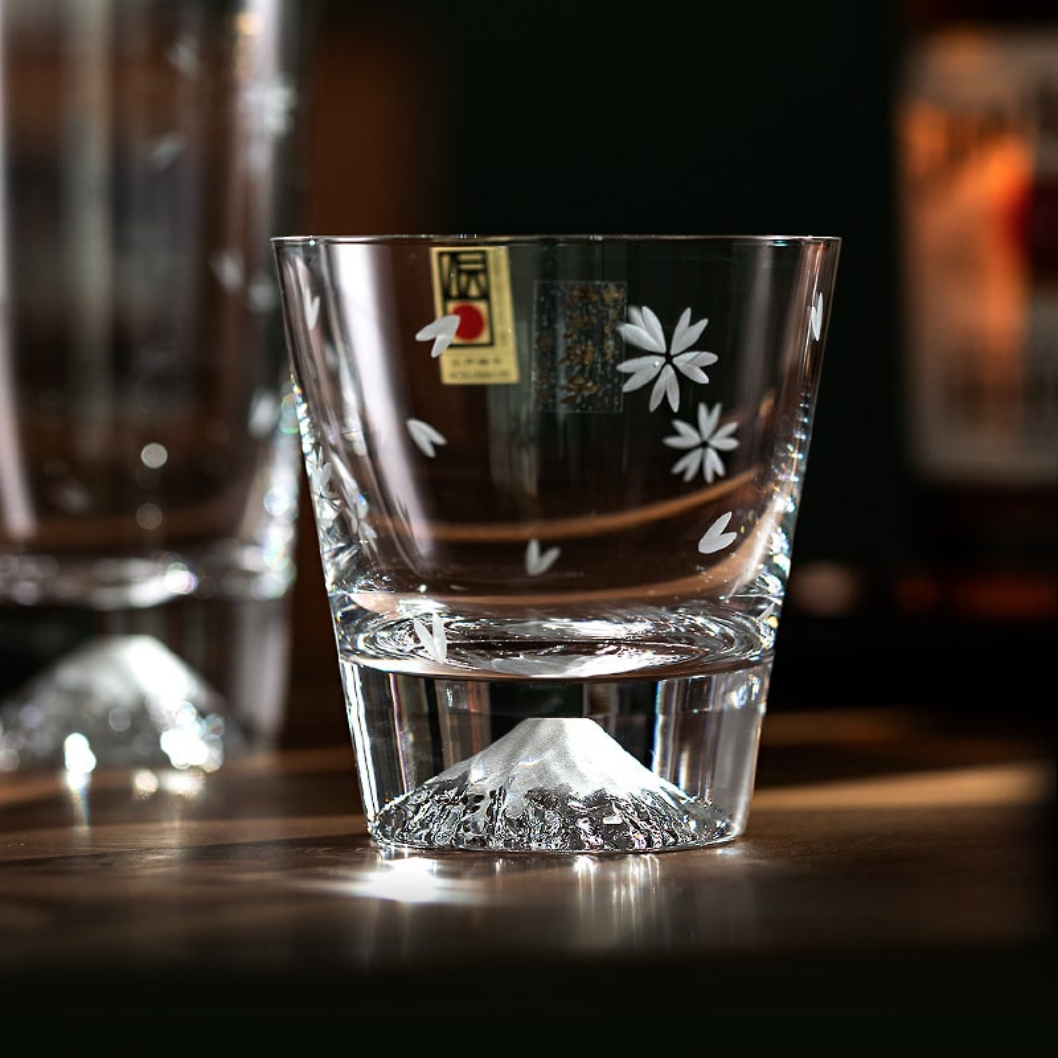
1. Before I do anything, I need to know how wide the gold label sticker located at <476, 315> is. Answer in a sentence.
The real width of the gold label sticker located at <476, 315> is roughly 0.4 inches.
2. Before I do anything, I need to know how wide the clear glass tumbler located at <553, 521> is. Answer in a sentence.
The real width of the clear glass tumbler located at <553, 521> is roughly 3.7 inches.
3. Figure out the length of the glass rim located at <548, 237>. Answer in a sentence.
From one end to the other, the glass rim located at <548, 237> is roughly 3.5 inches.
4. Which would need a longer box to fit in, the mount fuji sculpture in glass base located at <550, 799> or the gold label sticker located at <476, 315>? Answer in a sentence.
Out of the mount fuji sculpture in glass base located at <550, 799> and the gold label sticker located at <476, 315>, the one that is bigger in person is the mount fuji sculpture in glass base.
